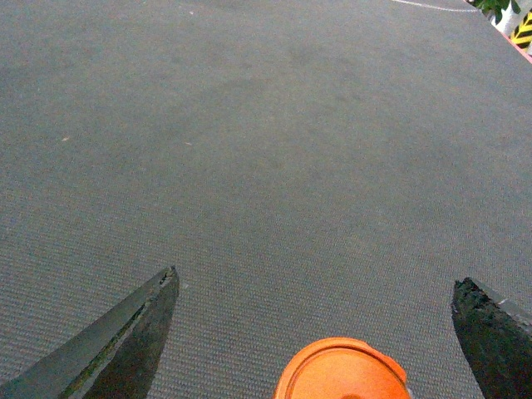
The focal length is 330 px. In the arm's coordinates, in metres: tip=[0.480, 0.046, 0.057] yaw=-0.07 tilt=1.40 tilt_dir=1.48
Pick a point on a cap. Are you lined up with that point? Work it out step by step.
Cap: at (343, 371)
Going straight down, the gripper lands at: (267, 393)
Offset right in the picture ≈ 0.015 m
Offset up in the picture ≈ -0.021 m, after correcting for the viewing angle (in raw pixels, the point is above the landing spot)
Picture right, in the arm's axes = (cos(yaw), sin(yaw)) = (cos(-0.07), sin(-0.07)) = (0.998, -0.070)
Picture up, in the arm's axes = (-sin(yaw), cos(yaw)) = (0.070, 0.998)
Move = offset right * picture right + offset up * picture up = 0.015 * (0.998, -0.070) + (-0.021) * (0.070, 0.998) = (0.013, -0.022) m
Target = tip + move = (0.480, 0.046) + (0.013, -0.022) = (0.493, 0.024) m
Distance to move = sqrt(0.013^2 + (-0.022)^2) = 0.026 m
Lined up (within 0.02 m)? 0.026 >= 0.02, so no
